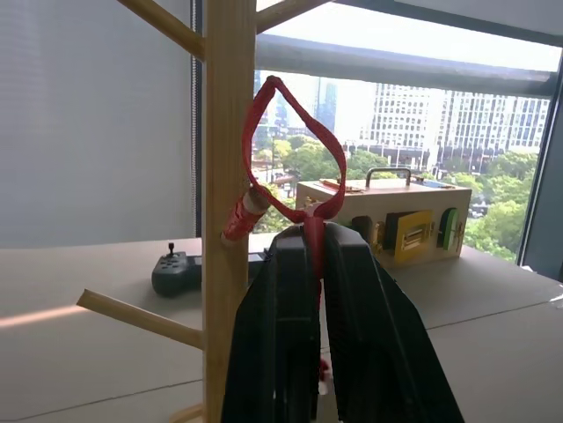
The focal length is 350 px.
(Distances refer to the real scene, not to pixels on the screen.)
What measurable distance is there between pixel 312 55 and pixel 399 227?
61.4 centimetres

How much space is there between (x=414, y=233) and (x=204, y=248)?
472 mm

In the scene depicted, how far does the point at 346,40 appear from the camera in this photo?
3.150ft

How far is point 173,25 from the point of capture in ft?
0.482

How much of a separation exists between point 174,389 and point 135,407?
0.104ft

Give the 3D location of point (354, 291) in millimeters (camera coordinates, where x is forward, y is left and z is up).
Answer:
(68, -14, -15)

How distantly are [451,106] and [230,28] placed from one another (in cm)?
121.0

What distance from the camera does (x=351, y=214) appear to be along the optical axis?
51.0 centimetres

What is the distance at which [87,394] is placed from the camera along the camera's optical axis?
0.279 metres

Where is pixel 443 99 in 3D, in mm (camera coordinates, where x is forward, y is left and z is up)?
(1148, -538, 376)

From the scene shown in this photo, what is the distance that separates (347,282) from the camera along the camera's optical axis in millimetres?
70

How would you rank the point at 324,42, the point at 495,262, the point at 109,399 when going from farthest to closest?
the point at 324,42, the point at 495,262, the point at 109,399

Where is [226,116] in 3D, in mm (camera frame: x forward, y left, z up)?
(160, 25, 44)

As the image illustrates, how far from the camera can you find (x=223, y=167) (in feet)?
0.543

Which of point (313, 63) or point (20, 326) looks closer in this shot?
point (20, 326)

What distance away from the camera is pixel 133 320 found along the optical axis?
0.188m

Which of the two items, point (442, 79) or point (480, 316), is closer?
point (480, 316)

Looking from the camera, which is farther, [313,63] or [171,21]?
[313,63]

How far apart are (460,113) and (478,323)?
980 mm

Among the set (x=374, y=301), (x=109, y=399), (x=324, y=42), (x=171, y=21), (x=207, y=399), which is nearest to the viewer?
(x=374, y=301)

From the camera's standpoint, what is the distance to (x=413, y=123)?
1.142 m

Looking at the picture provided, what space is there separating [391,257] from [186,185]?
0.510 m

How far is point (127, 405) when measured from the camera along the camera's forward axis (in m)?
0.270
